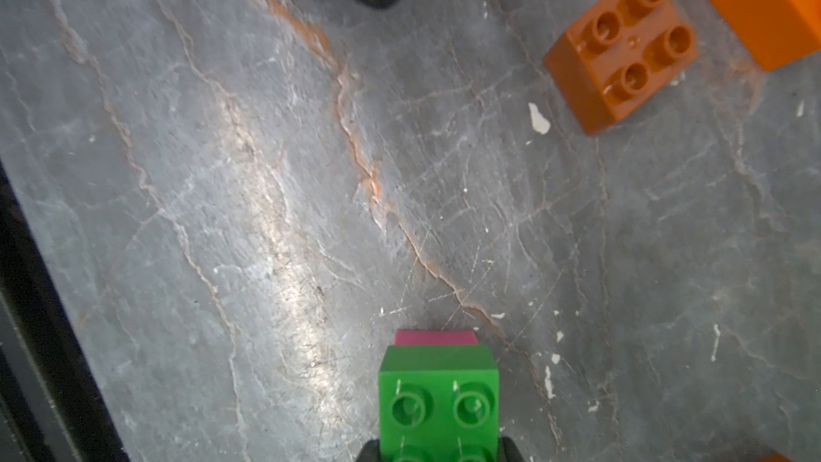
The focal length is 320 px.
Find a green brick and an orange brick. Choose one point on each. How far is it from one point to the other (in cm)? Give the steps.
Green brick: at (438, 383), depth ~ 8.2 cm
Orange brick: at (626, 48), depth ~ 10.0 cm
Gap in the image plane ~ 10.9 cm
Depth gap = 10.0 - 8.2 = 1.8 cm
Total distance = sqrt(gap in the image plane**2 + depth gap**2) = sqrt(10.9**2 + 1.8**2) = 11.0 cm
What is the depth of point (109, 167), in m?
0.114
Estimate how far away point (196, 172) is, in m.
0.116
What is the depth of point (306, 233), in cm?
12.1
